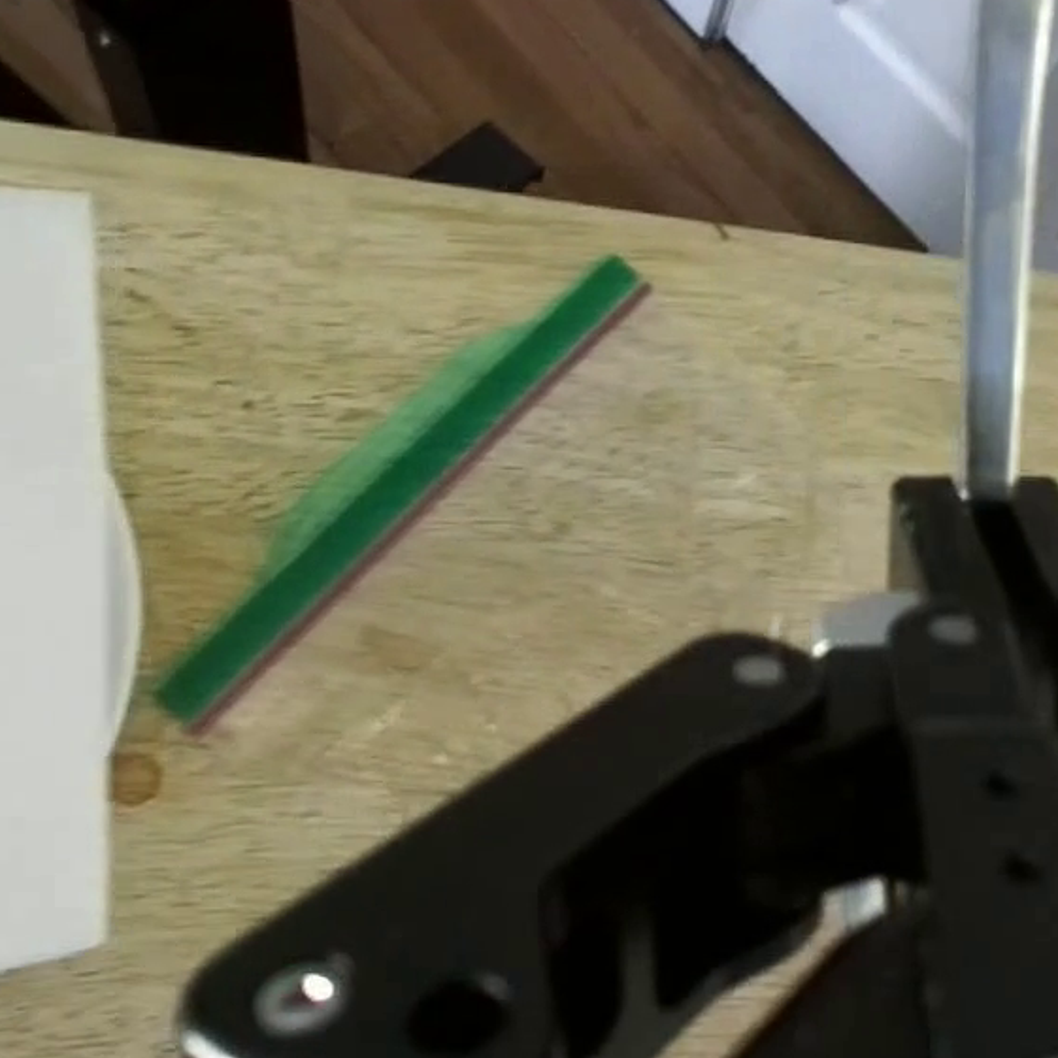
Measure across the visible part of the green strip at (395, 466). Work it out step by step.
Physical size ~ 16.4 cm
Edges: (159, 702), (604, 259)
Apparent size = sqrt((604 - 159)**2 + (702 - 259)**2) = 628 px
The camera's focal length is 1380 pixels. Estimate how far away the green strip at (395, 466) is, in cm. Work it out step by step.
Distance = focal length * physical size / apparent size = 1380 * 16.4 / 628 = 36.0 cm
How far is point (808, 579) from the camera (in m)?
0.376
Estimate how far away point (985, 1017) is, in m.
0.074
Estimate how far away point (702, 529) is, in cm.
37.5
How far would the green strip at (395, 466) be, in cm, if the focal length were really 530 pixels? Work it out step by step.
Distance = focal length * physical size / apparent size = 530 * 16.4 / 628 = 13.8 cm
